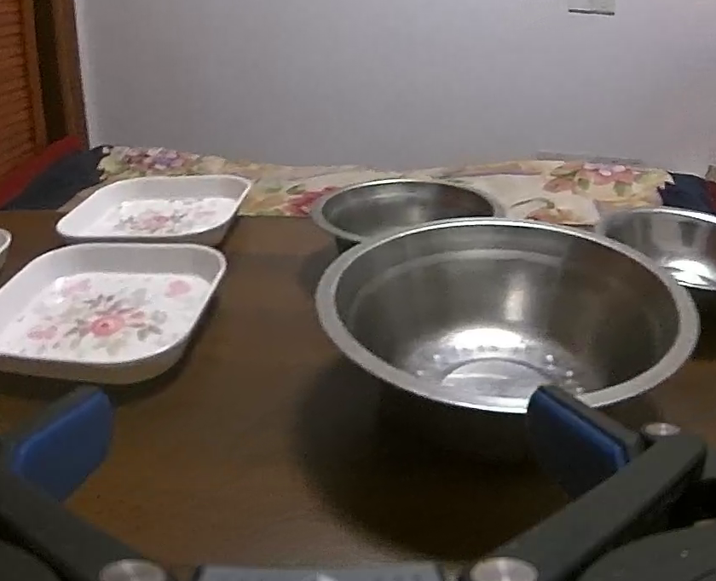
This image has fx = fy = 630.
Query: Compute the depth of the point at (517,296) in camera coordinates. Round it.
Result: 0.3 m.
Query: Estimate the distance between the camera and the point at (268,264). Round it.
Result: 0.4 m.
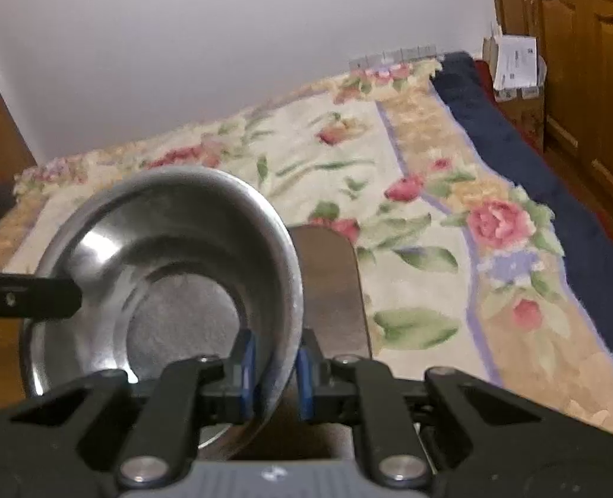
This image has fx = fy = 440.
Query: Compute the depth of the point at (32,272) in camera coordinates. Round it.
Result: 0.9 m.
Query: Estimate the distance between the camera and the point at (432,236). Round it.
Result: 0.7 m.
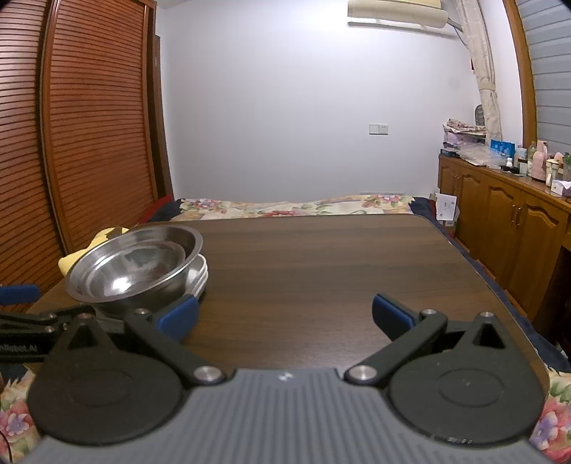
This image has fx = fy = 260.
Query: Compute the depth of the point at (277,268) in camera coordinates. Round it.
Result: 0.4 m.
Query: Estimate the distance between the camera and the point at (159,195). Round it.
Result: 1.4 m.
